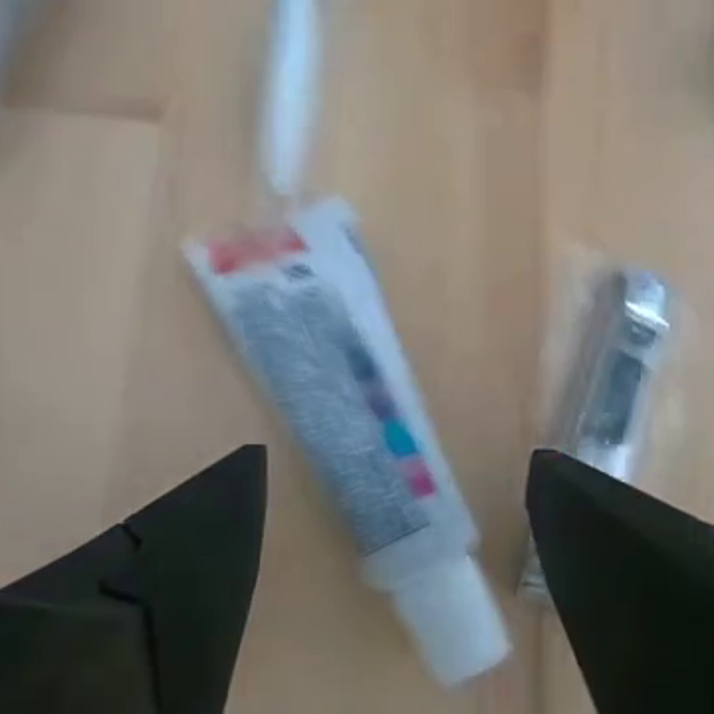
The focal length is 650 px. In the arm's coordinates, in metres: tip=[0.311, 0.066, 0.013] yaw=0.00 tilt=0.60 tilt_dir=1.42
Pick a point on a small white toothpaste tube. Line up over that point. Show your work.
Small white toothpaste tube: pixel (338, 447)
Spot straight below the gripper: (397, 475)
Gap right in the picture: about -0.011 m
Gap up in the picture: about 0.005 m
Picture right, in the arm's axes = (cos(yaw), sin(yaw)) = (cos(0.00), sin(0.00)) = (1.000, 0.000)
Picture up, in the arm's axes = (-sin(yaw), cos(yaw)) = (0.000, 1.000)
Move = gap right * picture right + gap up * picture up = -0.011 * (1.000, 0.000) + 0.005 * (0.000, 1.000) = (-0.011, 0.005) m
New position = tip + move = (0.311, 0.066) + (-0.011, 0.005) = (0.300, 0.071) m
Length of the move = sqrt((-0.011)^2 + 0.005^2) = 0.012 m
Lined up to begin with (within 0.02 m)? 0.012 < 0.02, so yes
